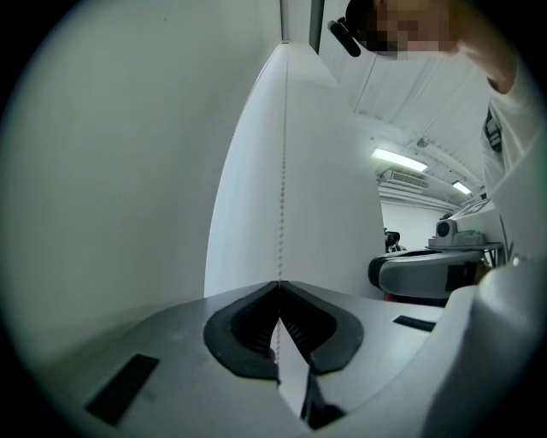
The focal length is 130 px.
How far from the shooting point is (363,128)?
1.21 m

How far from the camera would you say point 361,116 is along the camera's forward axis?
1129 millimetres

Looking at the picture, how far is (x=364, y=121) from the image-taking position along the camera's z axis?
115.7 centimetres

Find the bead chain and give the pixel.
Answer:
(283, 171)

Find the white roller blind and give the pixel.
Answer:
(324, 171)

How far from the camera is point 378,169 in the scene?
6.589 feet
